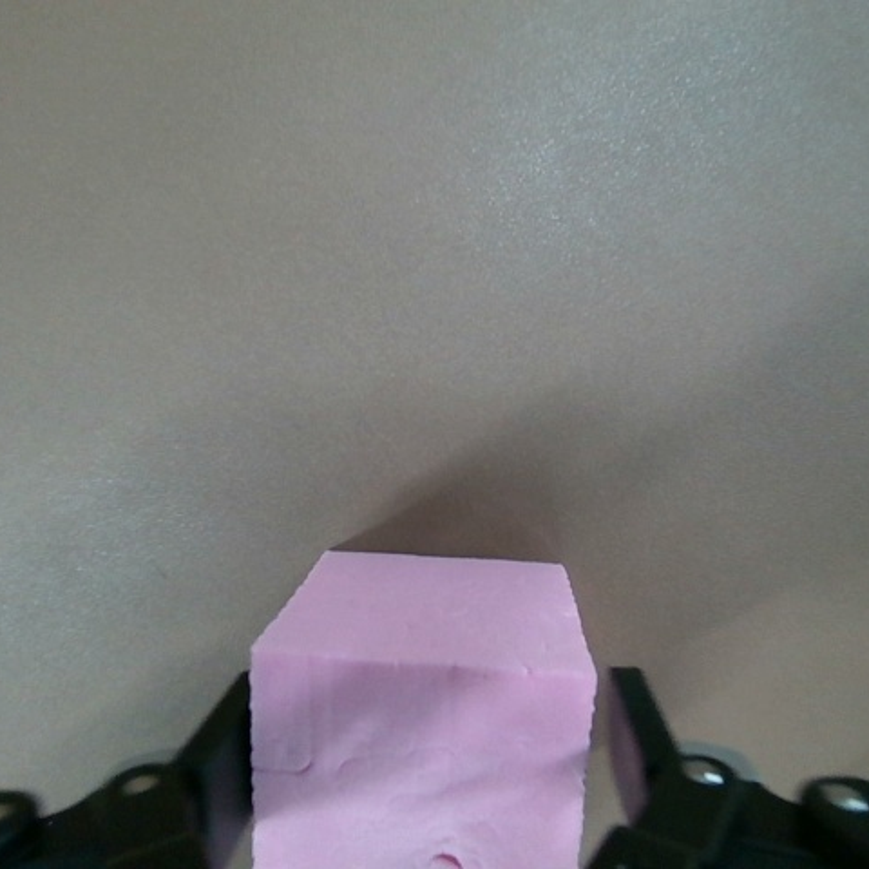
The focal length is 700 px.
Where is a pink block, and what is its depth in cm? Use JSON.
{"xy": [424, 687], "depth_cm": 11.9}
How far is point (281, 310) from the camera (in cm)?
17.3
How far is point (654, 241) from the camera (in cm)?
17.2
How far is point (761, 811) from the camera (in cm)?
10.7
